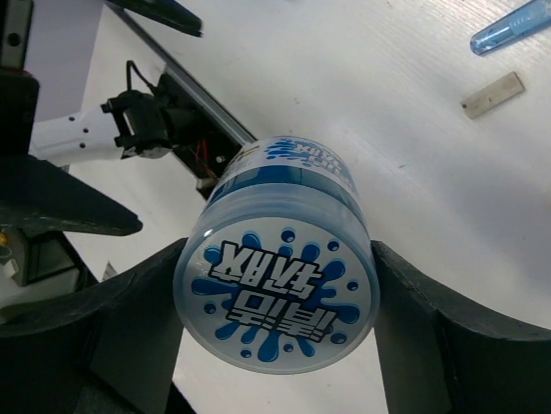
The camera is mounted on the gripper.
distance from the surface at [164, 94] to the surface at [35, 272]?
231.5 centimetres
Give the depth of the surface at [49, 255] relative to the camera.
248.6 centimetres
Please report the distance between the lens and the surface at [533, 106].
35.2 centimetres
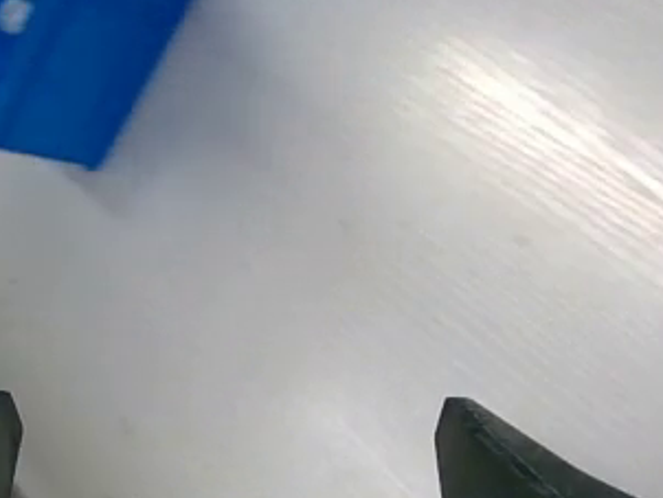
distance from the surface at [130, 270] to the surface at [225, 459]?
11.1 centimetres
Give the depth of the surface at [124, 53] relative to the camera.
41.7 centimetres
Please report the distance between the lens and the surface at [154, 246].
43.4 centimetres
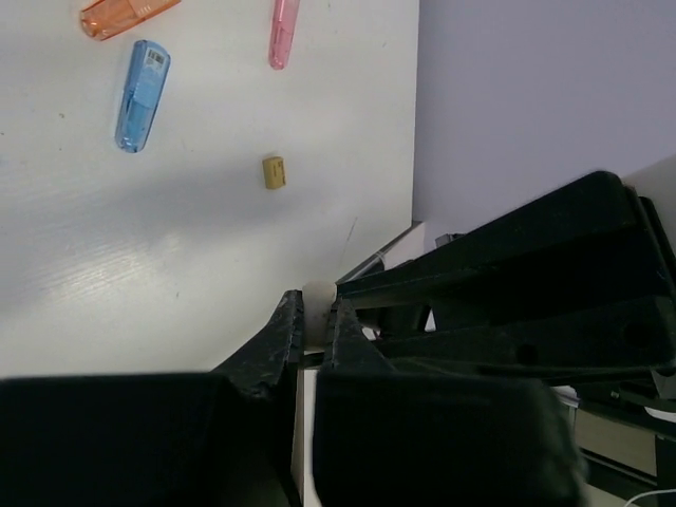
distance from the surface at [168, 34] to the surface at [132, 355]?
27.4 centimetres
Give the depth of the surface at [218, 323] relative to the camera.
44.8 centimetres
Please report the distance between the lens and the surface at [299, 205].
52.6 centimetres
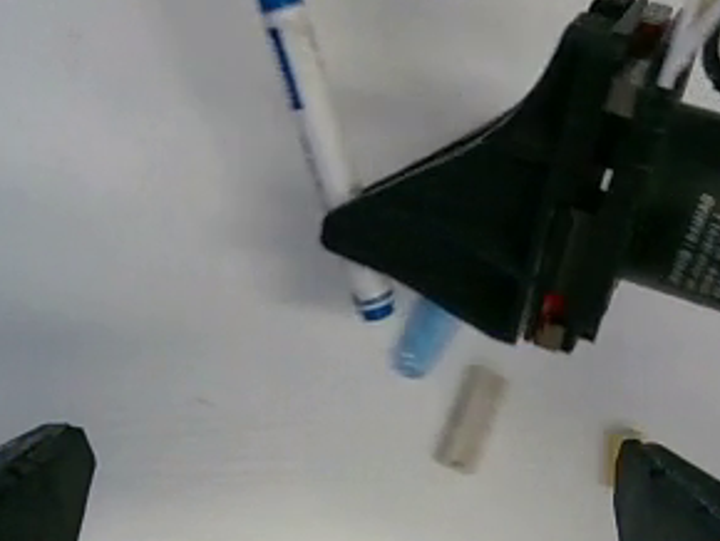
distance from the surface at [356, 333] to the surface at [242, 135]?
10.8 centimetres
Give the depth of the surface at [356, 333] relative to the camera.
46.5 centimetres
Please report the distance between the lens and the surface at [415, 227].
31.7 centimetres
